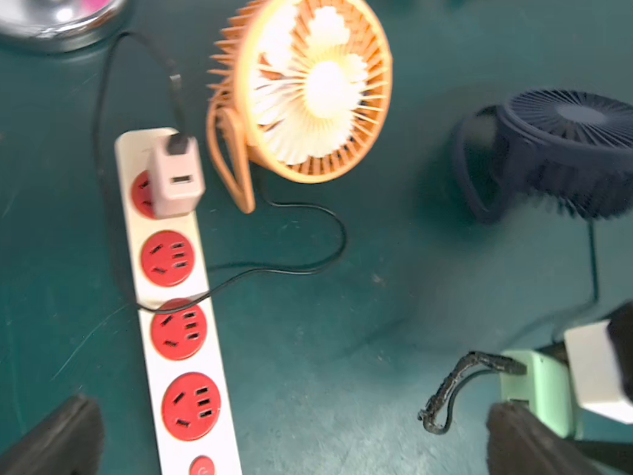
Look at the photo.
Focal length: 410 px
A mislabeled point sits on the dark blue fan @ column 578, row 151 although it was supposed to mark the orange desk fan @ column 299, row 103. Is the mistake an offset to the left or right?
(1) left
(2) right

2

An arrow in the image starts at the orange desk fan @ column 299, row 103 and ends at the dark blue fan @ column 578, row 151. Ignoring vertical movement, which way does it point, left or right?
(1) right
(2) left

1

